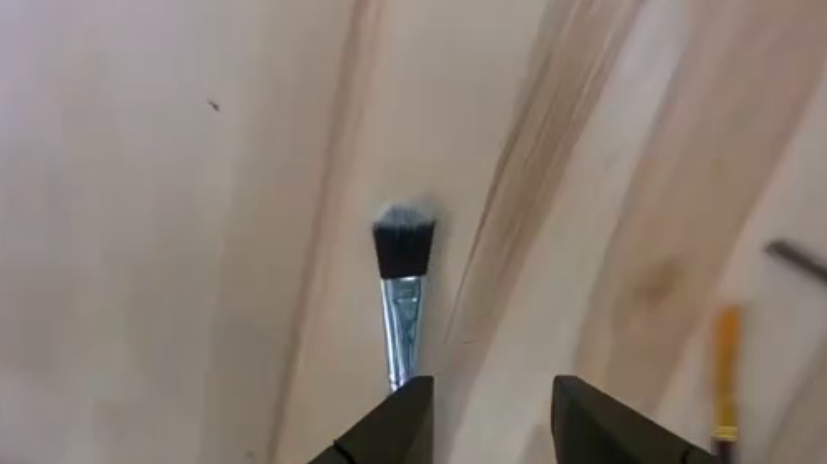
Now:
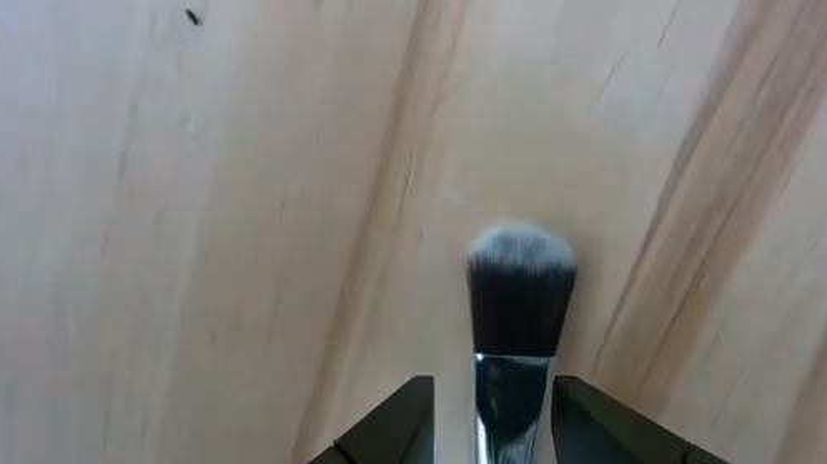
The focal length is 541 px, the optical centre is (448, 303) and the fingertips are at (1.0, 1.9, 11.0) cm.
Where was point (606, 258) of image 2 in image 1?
[457, 214]
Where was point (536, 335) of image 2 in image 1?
[415, 264]
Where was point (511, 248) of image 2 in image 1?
[394, 217]
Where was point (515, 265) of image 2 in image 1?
[395, 227]
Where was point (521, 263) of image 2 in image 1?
[399, 225]
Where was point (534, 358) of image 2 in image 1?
[414, 277]
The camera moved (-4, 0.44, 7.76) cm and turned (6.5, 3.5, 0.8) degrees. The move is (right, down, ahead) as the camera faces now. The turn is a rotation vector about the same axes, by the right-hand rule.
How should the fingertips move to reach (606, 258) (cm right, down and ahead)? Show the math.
In image 1: (457, 214)
Lens distortion: small
Corrected for the turn = (457, 214) rotated by (-6.5, -3.5, -0.8) degrees = (423, 276)
Disparity in x = 423 − 606 = -183 px
Pixels from centre = 423 − 448 = -25 px
Depth = (focal length × move right − pixels from centre × move ahead) / disparity = (541 × (-4) − (-25) × 7.76) / (-183) = (-2164 − (-194)) / (-183) = -1970 / (-183) = 10.8 cm
Right of the camera = (x − centre x) × depth / focal length = (606 − 448) × 10.8 / 541 = 3.2 cm
Down from the camera = (y − centre y) × depth / focal length = (258 − 303) × 10.8 / 541 = -0.9 cm
From the fingertips = (right, down, depth) − fingertips = (3.2, -0.9, 10.8) − (1.0, 1.9, 11.0) = (2.2, -2.8, -0.2) cm
Between the fingers? no
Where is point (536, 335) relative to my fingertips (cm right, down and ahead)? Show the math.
In image 1: (415, 264)
Lens distortion: small
Corrected for the turn = (415, 264) rotated by (-6.5, -3.5, -0.8) degrees = (382, 326)
Disparity in x = 382 − 536 = -154 px
Pixels from centre = 382 − 448 = -66 px
Depth = (focal length × move right − pixels from centre × move ahead) / disparity = (541 × (-4) − (-66) × 7.76) / (-154) = (-2164 − (-512.16)) / (-154) = -1651.84 / (-154) = 10.7 cm
Right of the camera = (x − centre x) × depth / focal length = (536 − 448) × 10.7 / 541 = 1.7 cm
Down from the camera = (y − centre y) × depth / focal length = (335 − 303) × 10.7 / 541 = 0.6 cm
From the fingertips = (right, down, depth) − fingertips = (1.7, 0.6, 10.7) − (1.0, 1.9, 11.0) = (0.7, -1.3, -0.3) cm
Between the fingers? maybe
